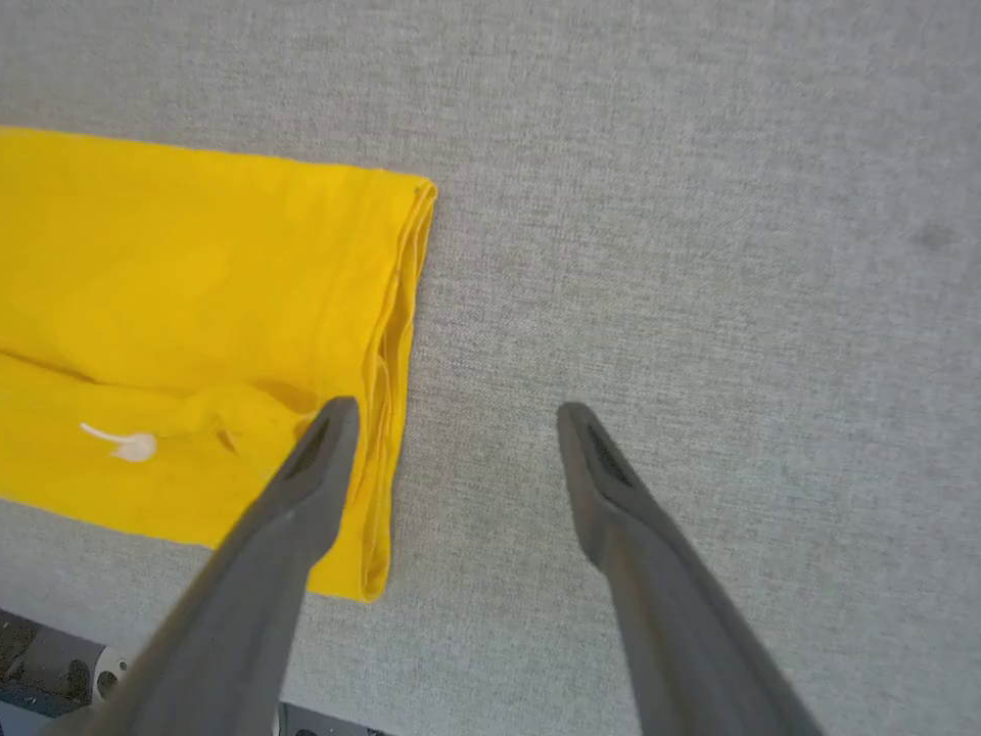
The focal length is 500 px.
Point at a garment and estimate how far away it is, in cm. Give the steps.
Pixel: (62, 289)
Opposite edges: (62, 513), (110, 140)
Size in the image = √((110 - 62)² + (513 - 140)²) = 376 px
True size ≈ 12.6 cm
Depth = focal length · true size / size in the image = 500 · 12.6 / 376 = 16.8 cm
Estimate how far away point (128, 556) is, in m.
0.175
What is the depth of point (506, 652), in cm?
14.4
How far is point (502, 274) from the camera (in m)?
0.139
